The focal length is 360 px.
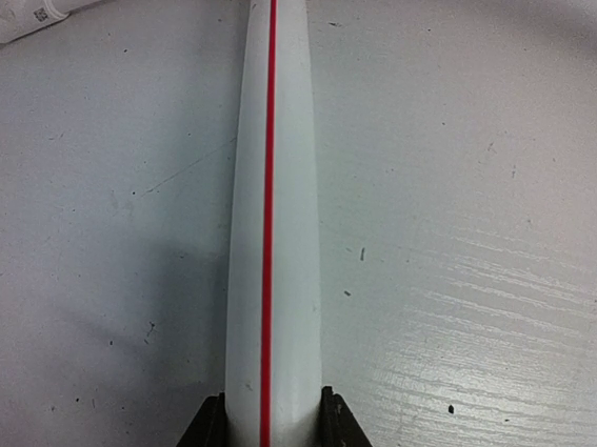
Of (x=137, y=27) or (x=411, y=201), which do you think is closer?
(x=411, y=201)

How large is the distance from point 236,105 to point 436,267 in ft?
0.316

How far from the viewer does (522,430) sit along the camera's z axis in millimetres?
85

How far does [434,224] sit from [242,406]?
8.1 centimetres

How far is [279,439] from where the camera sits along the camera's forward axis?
0.260 feet

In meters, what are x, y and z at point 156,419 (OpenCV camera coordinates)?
(-0.044, 0.062, 0.096)

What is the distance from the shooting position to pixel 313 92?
0.137m

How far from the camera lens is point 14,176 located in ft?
0.449

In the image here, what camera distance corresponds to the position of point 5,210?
130 millimetres

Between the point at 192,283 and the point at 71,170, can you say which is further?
the point at 71,170

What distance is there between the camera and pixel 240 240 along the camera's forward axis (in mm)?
106

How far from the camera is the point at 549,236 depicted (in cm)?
10.7

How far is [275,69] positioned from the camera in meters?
0.128

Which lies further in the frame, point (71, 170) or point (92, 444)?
point (71, 170)

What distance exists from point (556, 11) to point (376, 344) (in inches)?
8.70

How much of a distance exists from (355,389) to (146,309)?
71mm

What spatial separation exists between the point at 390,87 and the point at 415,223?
0.059m

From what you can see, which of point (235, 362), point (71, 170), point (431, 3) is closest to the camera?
point (235, 362)

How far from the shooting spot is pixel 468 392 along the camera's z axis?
92 mm

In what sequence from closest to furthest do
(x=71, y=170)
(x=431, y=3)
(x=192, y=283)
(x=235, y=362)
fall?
(x=235, y=362)
(x=192, y=283)
(x=71, y=170)
(x=431, y=3)

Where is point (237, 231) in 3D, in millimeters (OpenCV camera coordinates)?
(-19, 3, 108)

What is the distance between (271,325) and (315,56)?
11.4 centimetres

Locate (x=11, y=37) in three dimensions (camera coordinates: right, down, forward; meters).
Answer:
(-0.217, -0.145, 0.186)
